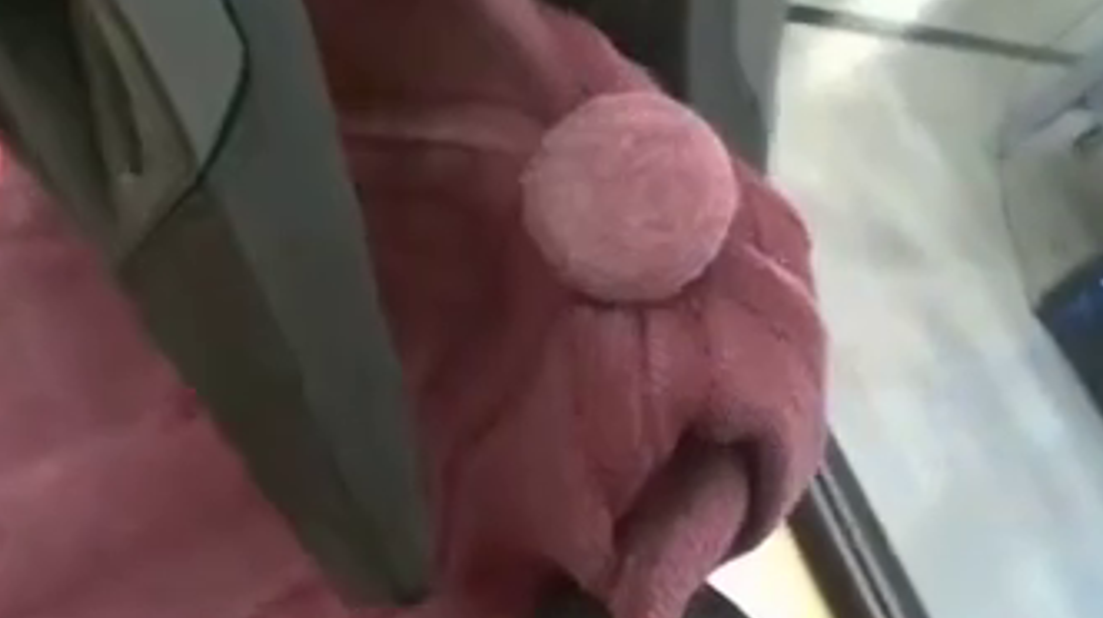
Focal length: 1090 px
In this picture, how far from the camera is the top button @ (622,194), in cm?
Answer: Approx. 9.6 centimetres.
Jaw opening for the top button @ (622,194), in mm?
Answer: Approx. 19 millimetres.
